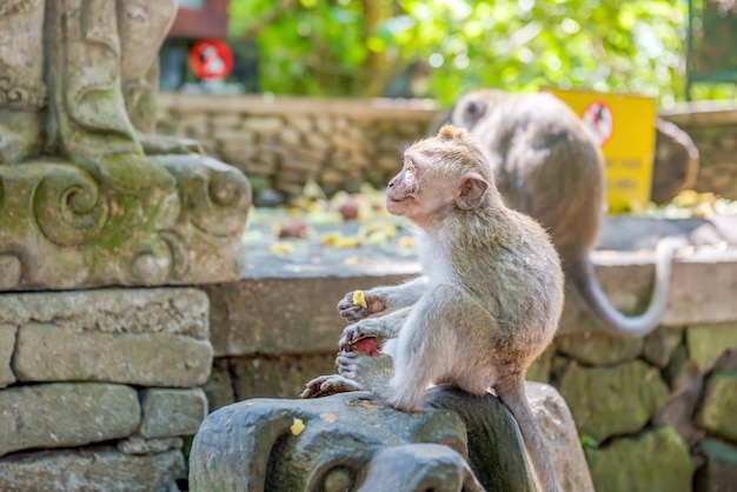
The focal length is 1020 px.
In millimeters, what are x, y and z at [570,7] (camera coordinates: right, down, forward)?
(2222, -2624, 11250)

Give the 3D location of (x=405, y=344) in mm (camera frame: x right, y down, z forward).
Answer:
(93, 245, 2553)

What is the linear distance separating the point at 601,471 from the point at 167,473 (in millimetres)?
2287

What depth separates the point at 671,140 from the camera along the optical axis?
26.3ft

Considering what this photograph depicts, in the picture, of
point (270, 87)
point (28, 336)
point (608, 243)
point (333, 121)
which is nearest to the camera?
point (28, 336)

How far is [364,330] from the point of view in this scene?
2.74 metres

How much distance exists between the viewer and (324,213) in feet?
25.8

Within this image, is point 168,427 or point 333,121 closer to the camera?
point 168,427

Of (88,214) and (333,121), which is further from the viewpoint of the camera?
(333,121)

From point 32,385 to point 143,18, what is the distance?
1.39 m

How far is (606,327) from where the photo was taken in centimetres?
490

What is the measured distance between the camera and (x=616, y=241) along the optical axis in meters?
6.24

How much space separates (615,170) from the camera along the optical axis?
6676 mm

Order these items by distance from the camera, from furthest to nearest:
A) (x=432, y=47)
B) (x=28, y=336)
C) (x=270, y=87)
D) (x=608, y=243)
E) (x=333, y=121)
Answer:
(x=270, y=87)
(x=432, y=47)
(x=333, y=121)
(x=608, y=243)
(x=28, y=336)

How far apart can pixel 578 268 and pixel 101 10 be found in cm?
256

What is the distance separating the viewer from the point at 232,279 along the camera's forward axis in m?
3.84

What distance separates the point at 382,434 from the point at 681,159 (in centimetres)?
622

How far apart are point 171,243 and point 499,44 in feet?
28.8

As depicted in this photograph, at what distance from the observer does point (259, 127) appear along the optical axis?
30.4ft

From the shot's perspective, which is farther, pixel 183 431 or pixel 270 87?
pixel 270 87

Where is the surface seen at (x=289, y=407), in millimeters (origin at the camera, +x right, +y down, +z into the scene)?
(-190, 387, 2441)

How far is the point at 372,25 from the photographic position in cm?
1333

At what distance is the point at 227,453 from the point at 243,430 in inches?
2.5
